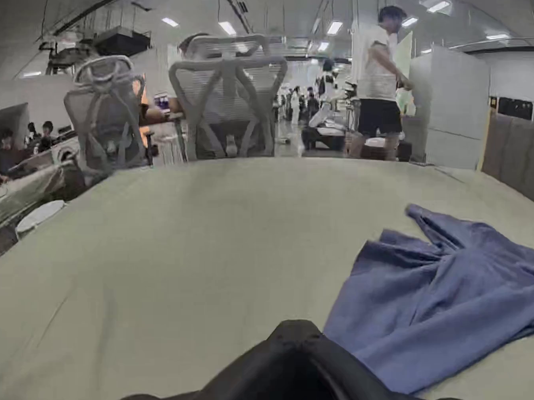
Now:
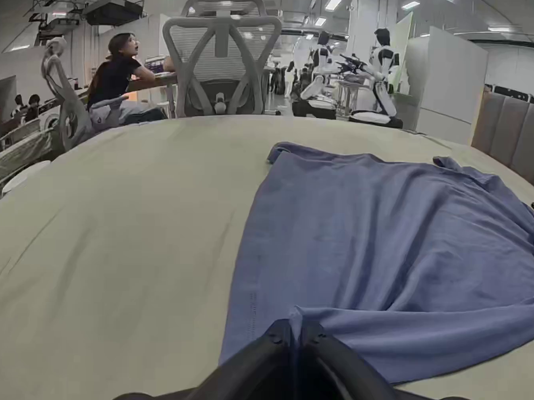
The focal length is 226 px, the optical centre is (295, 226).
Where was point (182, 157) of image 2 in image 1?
[197, 220]
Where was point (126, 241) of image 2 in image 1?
[154, 327]
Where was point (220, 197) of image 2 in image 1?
[238, 278]
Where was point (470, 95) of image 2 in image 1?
[476, 111]
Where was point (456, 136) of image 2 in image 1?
[466, 159]
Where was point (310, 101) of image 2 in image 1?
[319, 128]
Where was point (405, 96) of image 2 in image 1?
[413, 118]
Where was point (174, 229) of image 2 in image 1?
[198, 317]
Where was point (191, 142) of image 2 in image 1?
[205, 198]
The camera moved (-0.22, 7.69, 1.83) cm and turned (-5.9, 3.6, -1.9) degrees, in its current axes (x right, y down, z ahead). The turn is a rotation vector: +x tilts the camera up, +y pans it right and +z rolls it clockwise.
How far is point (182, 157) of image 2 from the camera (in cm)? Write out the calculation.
In image 1: (197, 220)
Lens distortion: too large to triangulate
Depth ≈ 41.8 cm
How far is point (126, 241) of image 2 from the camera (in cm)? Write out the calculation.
In image 1: (154, 327)
Lens distortion: too large to triangulate
Depth ≈ 20.3 cm
